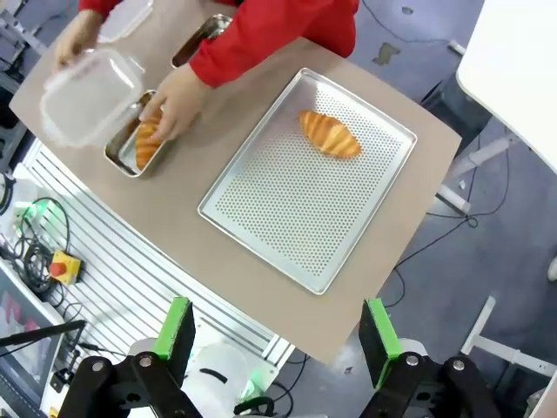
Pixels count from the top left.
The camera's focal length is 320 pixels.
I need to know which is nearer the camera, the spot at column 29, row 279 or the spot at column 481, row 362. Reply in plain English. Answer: The spot at column 29, row 279 sits closer.
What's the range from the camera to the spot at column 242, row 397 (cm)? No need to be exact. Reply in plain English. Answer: The spot at column 242, row 397 sits about 65 centimeters away.
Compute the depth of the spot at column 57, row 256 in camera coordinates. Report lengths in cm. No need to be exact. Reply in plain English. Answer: 71 centimeters.
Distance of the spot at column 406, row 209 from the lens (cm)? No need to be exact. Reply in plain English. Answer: Depth: 63 centimeters.
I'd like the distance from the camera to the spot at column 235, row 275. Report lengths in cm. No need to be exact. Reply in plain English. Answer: Close to 62 centimeters.
